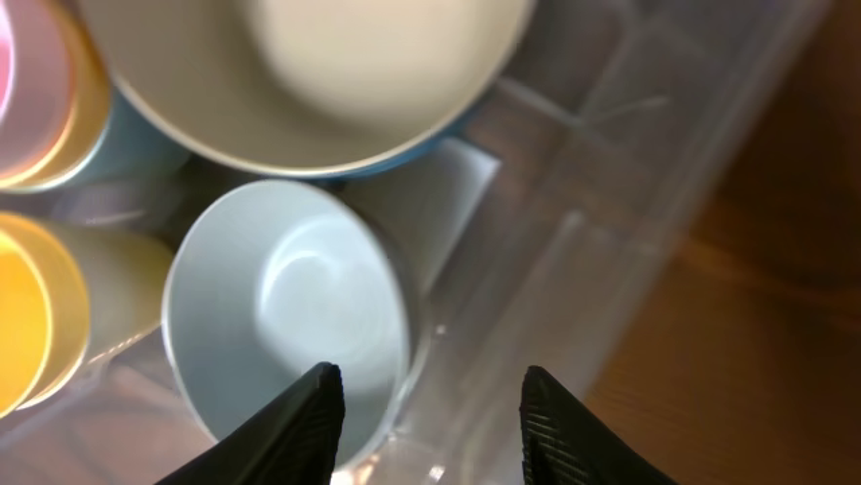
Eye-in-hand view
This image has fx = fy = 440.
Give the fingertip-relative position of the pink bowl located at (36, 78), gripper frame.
Left by 4.9in, up by 2.4in, forward by 2.9in

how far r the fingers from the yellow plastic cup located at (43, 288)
5.8in

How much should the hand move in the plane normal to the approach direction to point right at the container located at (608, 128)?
Right by 4.1in, up by 1.0in

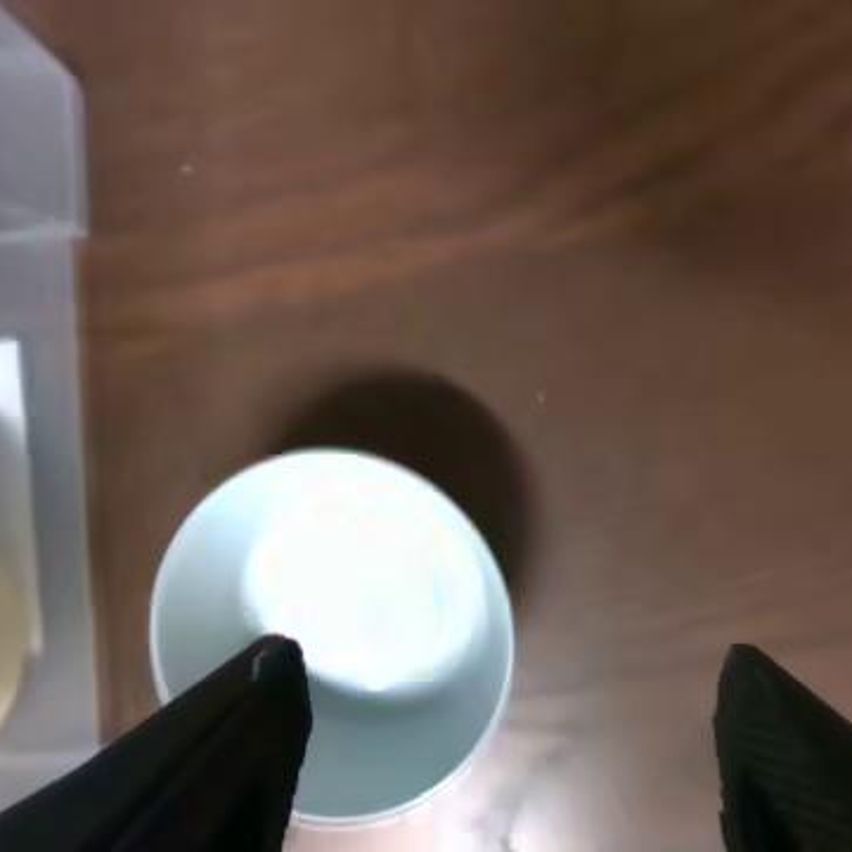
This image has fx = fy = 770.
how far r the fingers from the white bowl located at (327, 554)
8.2in

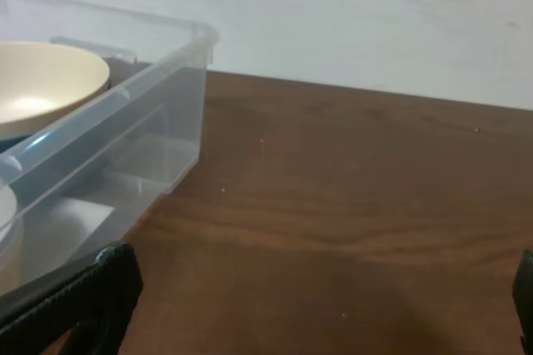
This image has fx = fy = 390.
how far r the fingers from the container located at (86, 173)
8.1in

